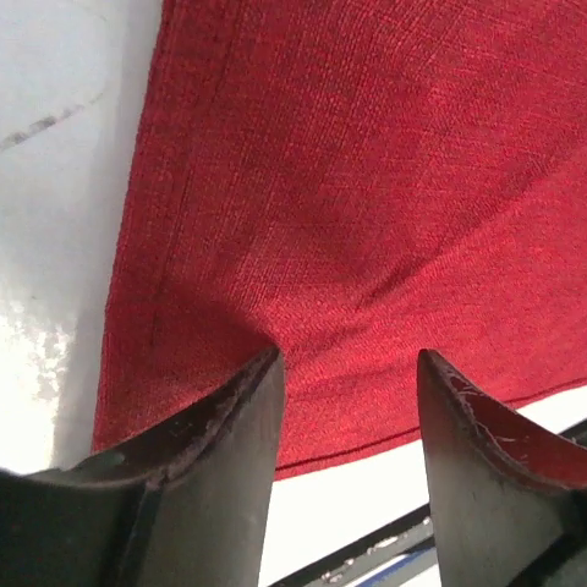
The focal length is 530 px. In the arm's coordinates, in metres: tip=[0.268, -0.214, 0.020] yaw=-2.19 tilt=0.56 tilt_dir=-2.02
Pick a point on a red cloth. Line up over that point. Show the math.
Red cloth: pixel (510, 182)
Going straight down, the gripper lands at: (327, 336)
Error right in the picture ~ 0.064 m
Error up in the picture ~ 0.031 m
Picture right, in the arm's axes = (cos(yaw), sin(yaw)) = (cos(-2.19), sin(-2.19)) = (-0.580, -0.814)
Picture up, in the arm's axes = (-sin(yaw), cos(yaw)) = (0.814, -0.580)
Move = error right * picture right + error up * picture up = 0.064 * (-0.580, -0.814) + 0.031 * (0.814, -0.580) = (-0.012, -0.070) m
Goal = tip + move = (0.268, -0.214) + (-0.012, -0.070) = (0.256, -0.284) m
Distance to move = sqrt((-0.012)**2 + (-0.070)**2) = 0.071 m
Lined up before the move (within 0.02 m)? 0.071 >= 0.02, so no
